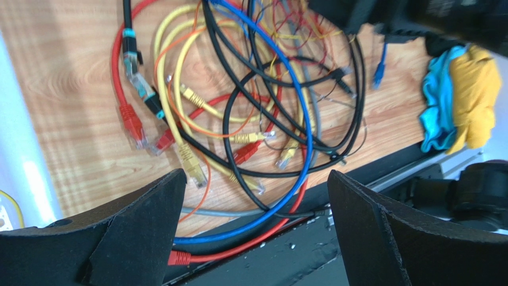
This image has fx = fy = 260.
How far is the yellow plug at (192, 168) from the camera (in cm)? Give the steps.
True size ≈ 4.3 cm
Endpoints: (182, 144), (201, 187)
Size in the image = √((201 - 182)² + (187 - 144)²) = 47 px
Depth = focal length · true size / size in the image = 260 · 4.3 / 47 = 23.8 cm
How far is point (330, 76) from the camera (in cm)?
33.9
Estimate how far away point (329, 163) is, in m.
0.349
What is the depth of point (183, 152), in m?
0.235
